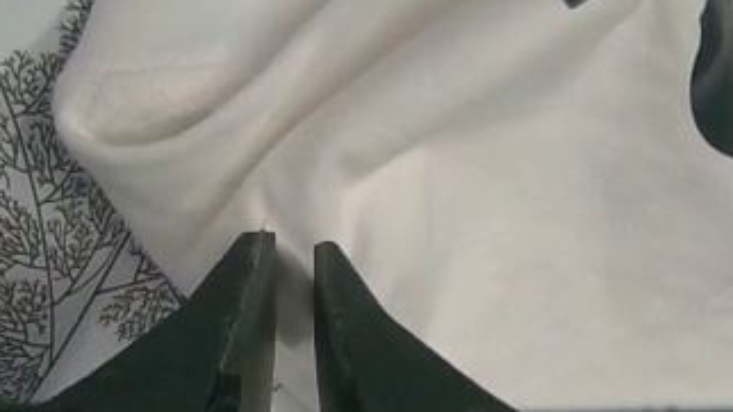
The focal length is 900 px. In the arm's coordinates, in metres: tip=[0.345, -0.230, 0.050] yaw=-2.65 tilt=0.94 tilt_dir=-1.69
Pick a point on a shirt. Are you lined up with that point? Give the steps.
Shirt: at (497, 117)
Where the gripper would land if it went straight down: (278, 253)
Error right in the picture ≈ 0.049 m
Error up in the picture ≈ 0.020 m
Picture right, in the arm's axes = (cos(yaw), sin(yaw)) = (cos(-2.65), sin(-2.65)) = (-0.882, -0.472)
Picture up, in the arm's axes = (-sin(yaw), cos(yaw)) = (0.472, -0.882)
Move = error right · picture right + error up · picture up = 0.049 · (-0.882, -0.472) + 0.020 · (0.472, -0.882) = (-0.034, -0.041) m
Target = tip + move = (0.345, -0.230) + (-0.034, -0.041) = (0.311, -0.271) m
Distance to move = √((-0.034)² + (-0.041)²) = 0.053 m
Lined up (within 0.02 m)? 0.053 ≥ 0.02, so no
